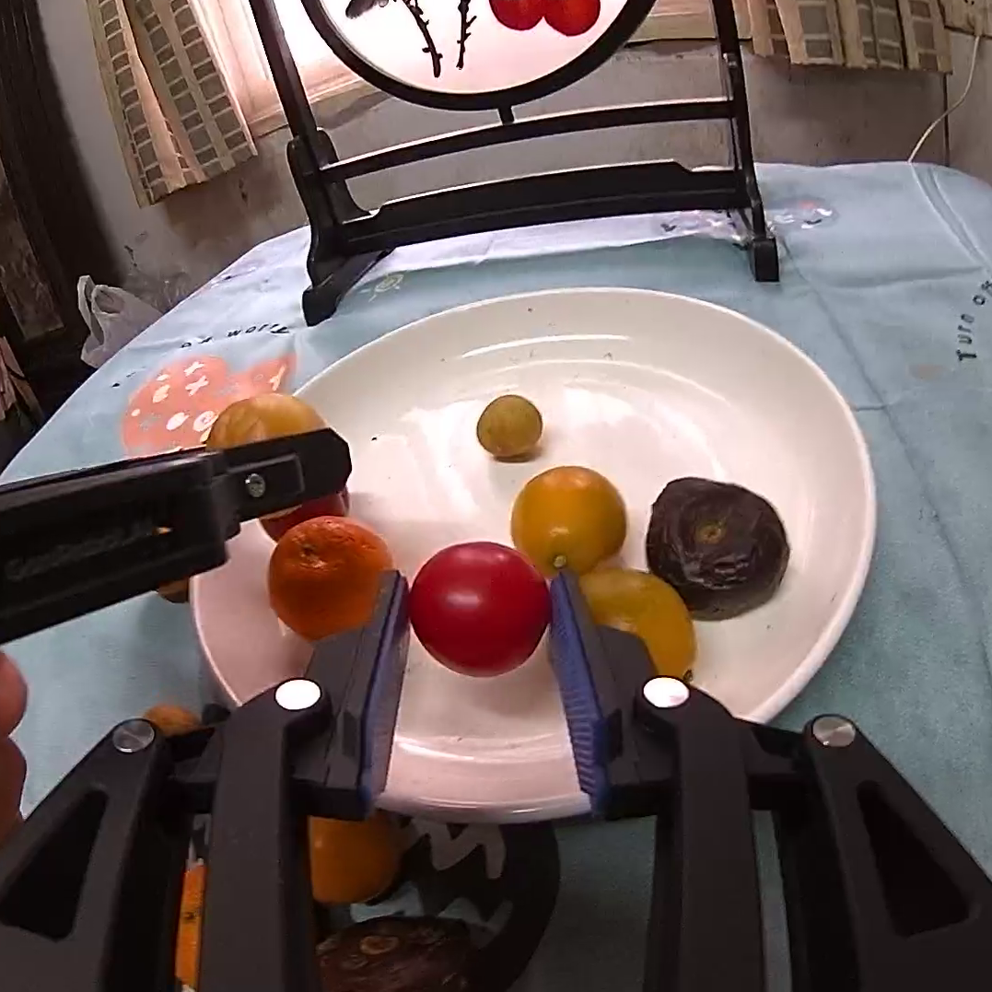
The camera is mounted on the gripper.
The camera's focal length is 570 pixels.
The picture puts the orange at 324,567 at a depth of 173 millimeters.
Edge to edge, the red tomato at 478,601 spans 28 millimeters.
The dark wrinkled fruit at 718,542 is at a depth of 156 millimeters.
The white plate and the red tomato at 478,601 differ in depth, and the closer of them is the red tomato.
